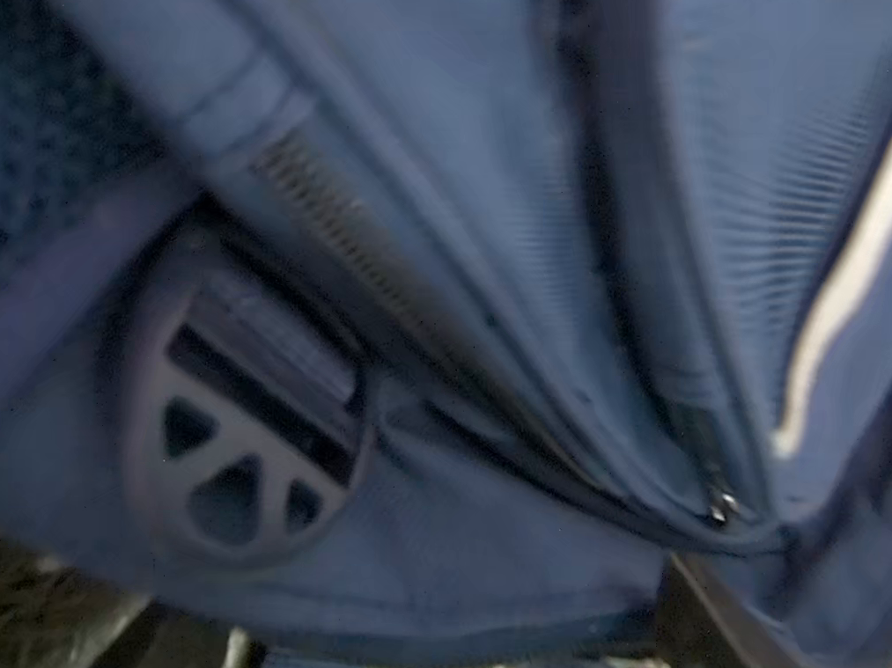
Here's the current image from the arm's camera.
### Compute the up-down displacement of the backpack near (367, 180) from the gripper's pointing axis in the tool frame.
up by 7 centimetres

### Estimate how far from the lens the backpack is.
6 centimetres

